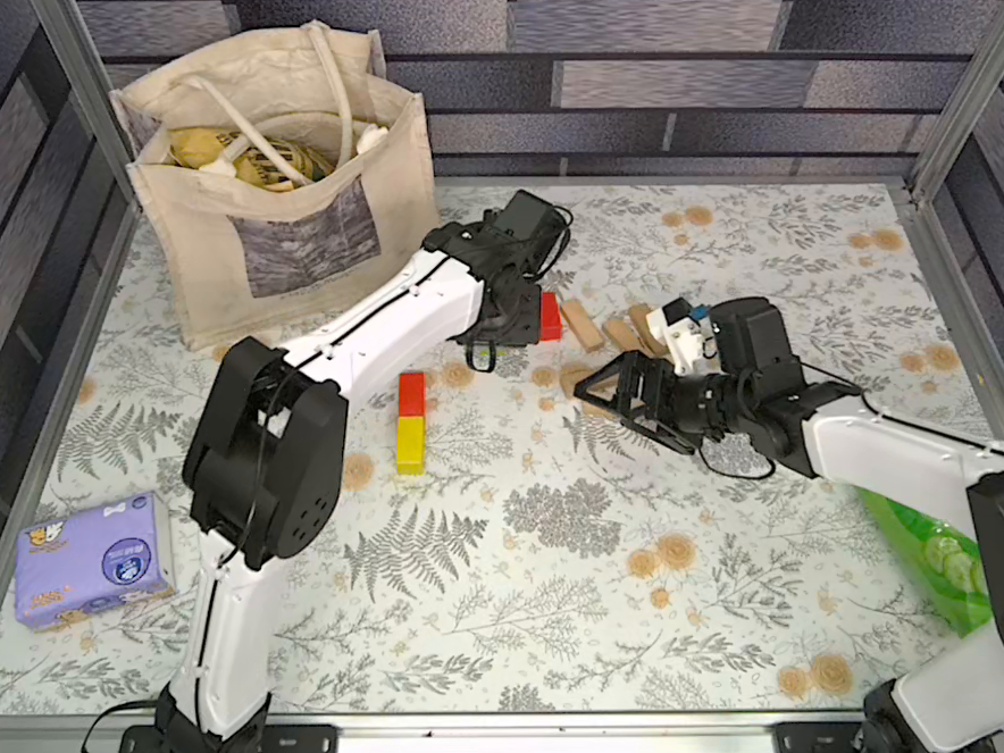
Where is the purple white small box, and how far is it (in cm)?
(116, 553), 82.6 cm
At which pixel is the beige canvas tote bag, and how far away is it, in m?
(275, 164), 0.910 m
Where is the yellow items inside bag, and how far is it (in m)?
(187, 148), 0.923 m
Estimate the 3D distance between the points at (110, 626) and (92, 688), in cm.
5.7
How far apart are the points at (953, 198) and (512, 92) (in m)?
0.674
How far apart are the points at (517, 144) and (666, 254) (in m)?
0.274
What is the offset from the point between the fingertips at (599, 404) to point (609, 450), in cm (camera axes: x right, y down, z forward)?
2.0, 6.4, 6.3
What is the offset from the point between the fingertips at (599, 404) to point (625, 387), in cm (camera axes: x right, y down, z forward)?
1.3, -3.4, -9.6
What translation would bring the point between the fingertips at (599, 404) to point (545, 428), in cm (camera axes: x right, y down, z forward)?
-5.2, 4.4, 8.8
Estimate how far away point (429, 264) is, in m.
0.666
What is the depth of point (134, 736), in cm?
77.0
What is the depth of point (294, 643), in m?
0.832
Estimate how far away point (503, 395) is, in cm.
100.5
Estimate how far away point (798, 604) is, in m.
0.853
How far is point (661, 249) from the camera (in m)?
1.163
